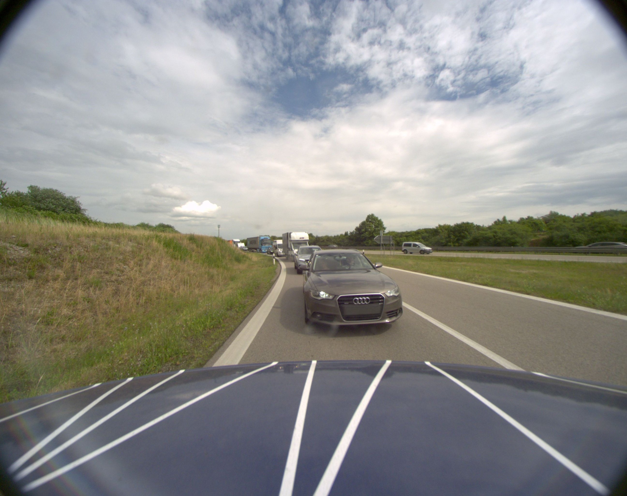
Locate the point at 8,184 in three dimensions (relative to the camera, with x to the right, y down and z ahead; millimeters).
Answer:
(-47651, -10252, 34217)

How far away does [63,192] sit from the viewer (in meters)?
51.7

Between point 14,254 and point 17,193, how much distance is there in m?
56.1

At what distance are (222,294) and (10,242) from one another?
5987 millimetres

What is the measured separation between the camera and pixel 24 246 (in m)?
6.27

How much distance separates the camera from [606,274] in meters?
13.6

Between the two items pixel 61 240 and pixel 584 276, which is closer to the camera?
pixel 61 240

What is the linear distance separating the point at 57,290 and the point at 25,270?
3.20 ft

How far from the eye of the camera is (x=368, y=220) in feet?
257

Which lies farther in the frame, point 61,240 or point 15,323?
point 61,240

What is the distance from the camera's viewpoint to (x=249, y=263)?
20824mm

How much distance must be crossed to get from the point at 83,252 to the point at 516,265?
26647mm

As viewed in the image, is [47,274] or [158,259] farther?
[158,259]

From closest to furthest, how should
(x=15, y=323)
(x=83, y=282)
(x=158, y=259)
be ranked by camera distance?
(x=15, y=323) < (x=83, y=282) < (x=158, y=259)

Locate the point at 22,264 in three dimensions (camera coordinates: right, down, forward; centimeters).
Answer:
(-741, 36, 558)

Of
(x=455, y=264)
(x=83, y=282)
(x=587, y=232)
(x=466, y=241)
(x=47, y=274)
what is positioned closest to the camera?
(x=47, y=274)

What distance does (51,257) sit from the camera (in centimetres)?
643

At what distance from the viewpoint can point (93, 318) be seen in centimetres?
544

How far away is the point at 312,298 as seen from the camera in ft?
12.6

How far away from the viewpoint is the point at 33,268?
5.70m

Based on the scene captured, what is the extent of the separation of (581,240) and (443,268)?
40.0 meters

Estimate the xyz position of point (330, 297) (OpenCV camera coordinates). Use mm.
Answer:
(272, 794, 3746)

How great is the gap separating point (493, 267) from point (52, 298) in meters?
23.7
